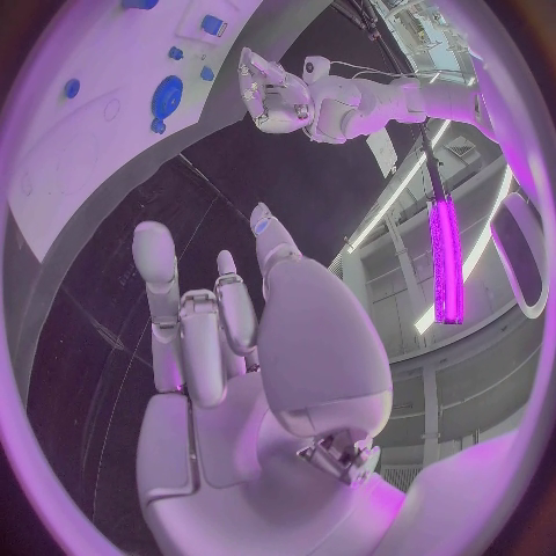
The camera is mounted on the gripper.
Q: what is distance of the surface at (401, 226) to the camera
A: 2.50 metres
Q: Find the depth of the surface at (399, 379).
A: 1.40 metres
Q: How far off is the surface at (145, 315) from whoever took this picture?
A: 0.56 metres
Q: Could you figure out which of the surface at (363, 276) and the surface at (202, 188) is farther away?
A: the surface at (363, 276)
